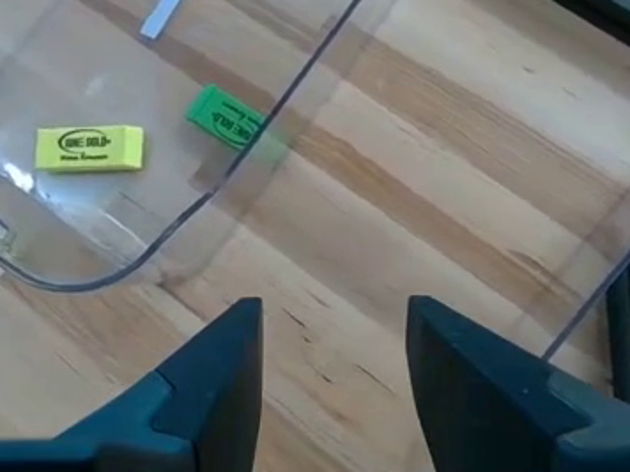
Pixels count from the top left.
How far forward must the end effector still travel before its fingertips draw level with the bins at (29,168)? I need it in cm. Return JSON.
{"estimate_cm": 17.6}
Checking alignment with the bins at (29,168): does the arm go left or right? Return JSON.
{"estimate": "left"}
